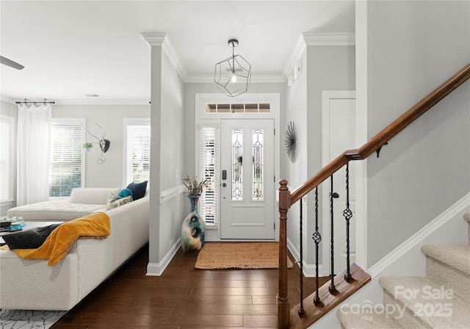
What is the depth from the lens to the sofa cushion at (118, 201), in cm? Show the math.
Edge pixels: (108, 201), (132, 201)
True size across the line of sight ≈ 36.3 cm
Size in the image = 132 - 108 = 24 px
Focal length ≈ 240 px
Depth = focal length * true size / size in the image = 240 * 36.3 / 24 = 363.0 cm
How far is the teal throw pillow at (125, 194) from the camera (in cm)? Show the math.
Edge pixels: (117, 194), (132, 194)
True size across the line of sight ≈ 26.4 cm
Size in the image = 132 - 117 = 15 px
Depth = focal length * true size / size in the image = 240 * 26.4 / 15 = 422.4 cm
